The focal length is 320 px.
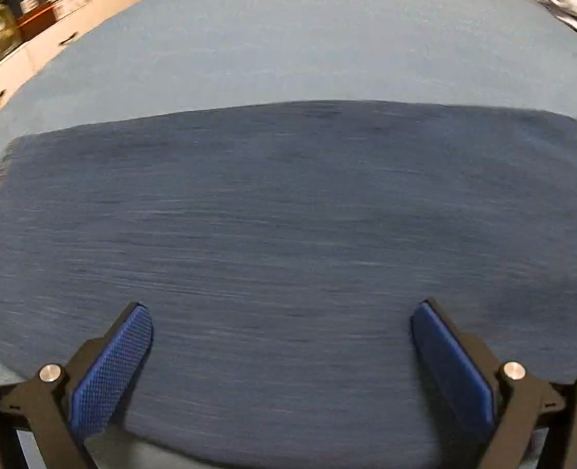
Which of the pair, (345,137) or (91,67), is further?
(91,67)

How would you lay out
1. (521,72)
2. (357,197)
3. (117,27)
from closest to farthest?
(357,197), (521,72), (117,27)

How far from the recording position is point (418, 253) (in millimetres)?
120

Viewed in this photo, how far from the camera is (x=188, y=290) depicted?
114 mm

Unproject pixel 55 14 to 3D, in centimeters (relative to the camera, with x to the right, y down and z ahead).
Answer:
(-104.4, -96.2, 87.0)

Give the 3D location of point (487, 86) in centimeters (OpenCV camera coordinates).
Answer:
(16.6, -12.0, 20.7)

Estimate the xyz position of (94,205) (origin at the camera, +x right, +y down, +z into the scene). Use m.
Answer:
(-0.096, -0.013, 0.137)

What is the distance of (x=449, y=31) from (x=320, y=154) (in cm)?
31.2

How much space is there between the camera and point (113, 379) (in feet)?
0.25

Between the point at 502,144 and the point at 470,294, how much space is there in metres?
0.10

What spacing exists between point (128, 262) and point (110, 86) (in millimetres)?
176

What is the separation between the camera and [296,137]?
16.3 centimetres

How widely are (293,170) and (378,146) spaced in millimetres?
48

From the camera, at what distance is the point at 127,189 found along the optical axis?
0.14 m

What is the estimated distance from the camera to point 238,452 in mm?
79

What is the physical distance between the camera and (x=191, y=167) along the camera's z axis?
150 mm

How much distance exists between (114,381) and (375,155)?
148 mm

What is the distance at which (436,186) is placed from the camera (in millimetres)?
139

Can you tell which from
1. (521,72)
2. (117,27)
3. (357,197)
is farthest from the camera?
(117,27)

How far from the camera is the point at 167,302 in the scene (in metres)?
0.11

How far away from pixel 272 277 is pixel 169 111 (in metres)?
0.13

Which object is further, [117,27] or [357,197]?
[117,27]

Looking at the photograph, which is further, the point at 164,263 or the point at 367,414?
the point at 164,263
